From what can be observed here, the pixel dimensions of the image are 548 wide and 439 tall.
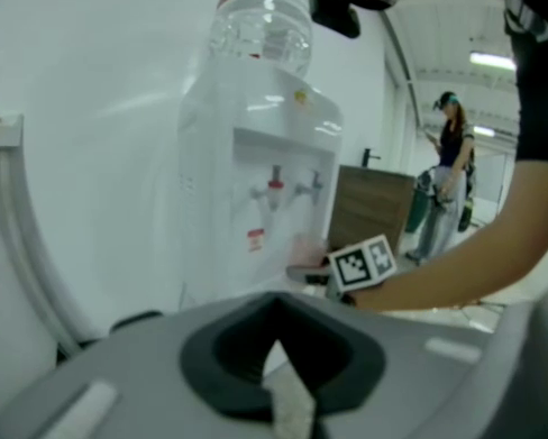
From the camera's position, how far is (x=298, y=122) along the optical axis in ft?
0.819

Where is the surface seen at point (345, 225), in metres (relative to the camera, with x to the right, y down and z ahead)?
(0.481, 0.041, 1.094)

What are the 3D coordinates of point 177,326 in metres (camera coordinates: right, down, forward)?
(-0.043, 0.049, 0.064)

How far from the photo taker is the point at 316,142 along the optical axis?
11.67 inches

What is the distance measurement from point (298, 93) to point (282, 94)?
37 mm

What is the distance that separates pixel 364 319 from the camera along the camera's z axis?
0.232 feet

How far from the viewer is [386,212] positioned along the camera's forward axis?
0.899 m

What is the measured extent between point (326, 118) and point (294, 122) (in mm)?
95

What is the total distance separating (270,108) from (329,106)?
0.161 metres

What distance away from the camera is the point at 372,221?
3.172 feet

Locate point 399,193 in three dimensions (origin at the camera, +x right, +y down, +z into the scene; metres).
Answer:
(0.715, -0.140, 0.829)

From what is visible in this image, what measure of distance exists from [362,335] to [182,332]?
0.075 m

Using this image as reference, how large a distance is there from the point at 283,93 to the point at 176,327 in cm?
28.3

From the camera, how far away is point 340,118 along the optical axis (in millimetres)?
324

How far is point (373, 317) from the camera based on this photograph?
0.071 meters

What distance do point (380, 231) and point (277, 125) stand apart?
996 mm

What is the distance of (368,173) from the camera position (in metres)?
0.923

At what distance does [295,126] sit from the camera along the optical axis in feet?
0.815
